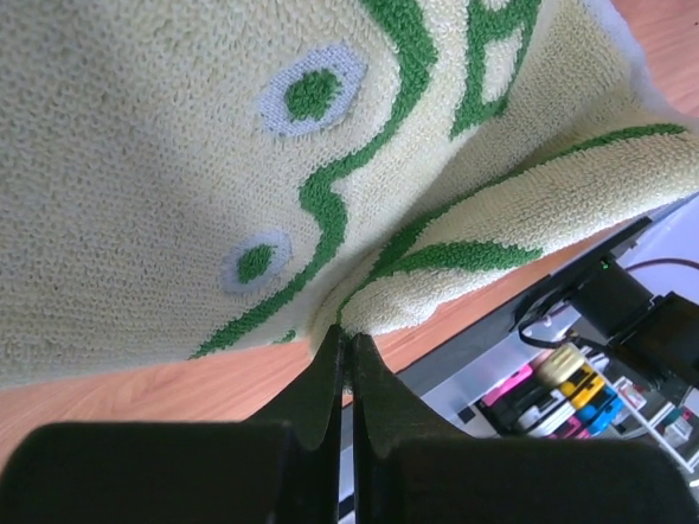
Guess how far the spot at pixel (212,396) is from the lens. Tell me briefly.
From where the picture was taken, the spot at pixel (212,396) is about 18.9 centimeters away.
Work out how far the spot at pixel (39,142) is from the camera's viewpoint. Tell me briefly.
From the lens, the spot at pixel (39,142) is about 6.1 centimeters away.
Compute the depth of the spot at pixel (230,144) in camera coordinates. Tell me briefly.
Looking through the camera, the spot at pixel (230,144) is about 8.0 centimeters away.
